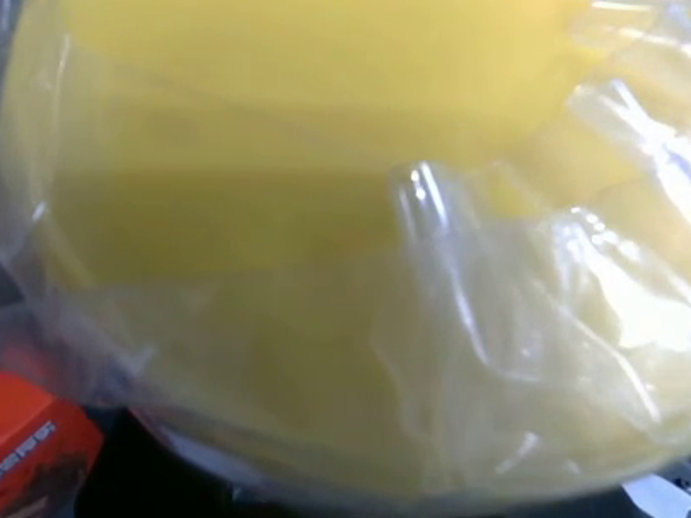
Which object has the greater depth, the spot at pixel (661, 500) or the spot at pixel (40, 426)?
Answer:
The spot at pixel (661, 500)
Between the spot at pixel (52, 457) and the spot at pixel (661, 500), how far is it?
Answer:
17.7 inches
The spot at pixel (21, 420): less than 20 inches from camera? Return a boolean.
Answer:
True
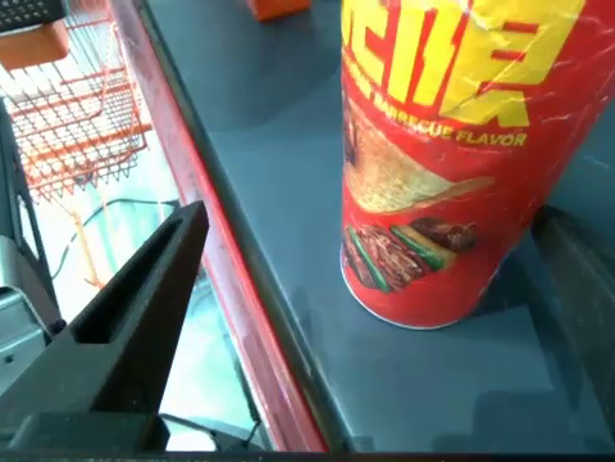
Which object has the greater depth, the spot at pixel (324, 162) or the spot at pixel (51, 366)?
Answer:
The spot at pixel (324, 162)
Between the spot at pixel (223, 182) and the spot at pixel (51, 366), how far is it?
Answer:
7.0 inches
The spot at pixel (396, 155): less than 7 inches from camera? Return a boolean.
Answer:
True
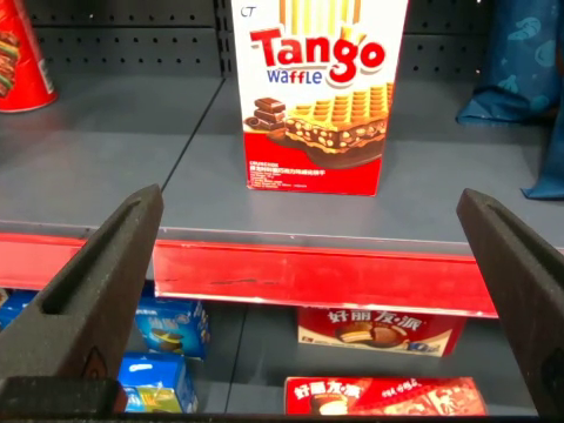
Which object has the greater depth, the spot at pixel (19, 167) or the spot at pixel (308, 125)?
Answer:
The spot at pixel (19, 167)
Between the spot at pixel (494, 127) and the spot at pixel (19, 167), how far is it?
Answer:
17.8 inches
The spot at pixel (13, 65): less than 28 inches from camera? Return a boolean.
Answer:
True
